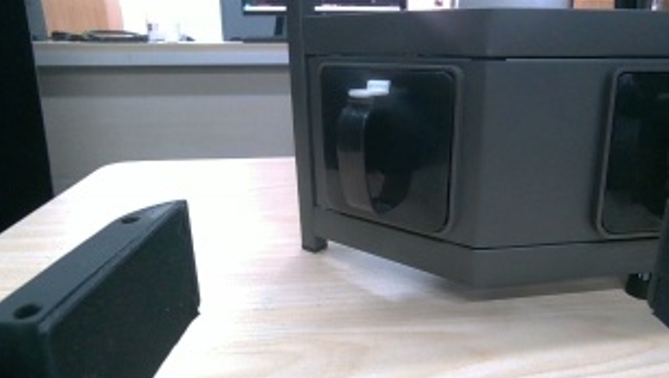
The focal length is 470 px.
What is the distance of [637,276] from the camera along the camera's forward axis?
0.19m

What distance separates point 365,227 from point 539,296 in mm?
80

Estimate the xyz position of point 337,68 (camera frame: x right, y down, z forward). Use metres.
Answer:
(0.002, -0.049, 0.192)

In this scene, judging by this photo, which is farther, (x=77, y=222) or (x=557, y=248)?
(x=77, y=222)

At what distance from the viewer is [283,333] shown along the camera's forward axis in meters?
0.17

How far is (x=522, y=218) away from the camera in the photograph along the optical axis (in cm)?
16.6

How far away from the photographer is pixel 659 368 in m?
0.14

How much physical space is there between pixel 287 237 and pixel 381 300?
85 mm

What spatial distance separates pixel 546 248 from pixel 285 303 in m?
0.10

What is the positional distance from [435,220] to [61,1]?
3827mm

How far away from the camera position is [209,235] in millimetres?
269

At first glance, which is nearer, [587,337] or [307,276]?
[587,337]

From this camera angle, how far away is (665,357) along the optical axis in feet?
0.49

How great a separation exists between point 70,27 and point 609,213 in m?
3.78

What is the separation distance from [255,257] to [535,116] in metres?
0.15

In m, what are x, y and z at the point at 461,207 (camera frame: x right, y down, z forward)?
(0.046, 0.007, 0.167)

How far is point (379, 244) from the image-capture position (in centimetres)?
20.1

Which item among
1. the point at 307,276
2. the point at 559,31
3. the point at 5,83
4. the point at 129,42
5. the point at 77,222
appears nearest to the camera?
the point at 559,31

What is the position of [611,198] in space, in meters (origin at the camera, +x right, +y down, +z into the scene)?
(0.102, 0.004, 0.165)

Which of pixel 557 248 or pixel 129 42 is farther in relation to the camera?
pixel 129 42

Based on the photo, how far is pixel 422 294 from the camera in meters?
0.20

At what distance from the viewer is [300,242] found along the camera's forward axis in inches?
10.07

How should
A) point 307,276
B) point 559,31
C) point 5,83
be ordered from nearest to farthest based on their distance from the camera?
1. point 559,31
2. point 307,276
3. point 5,83
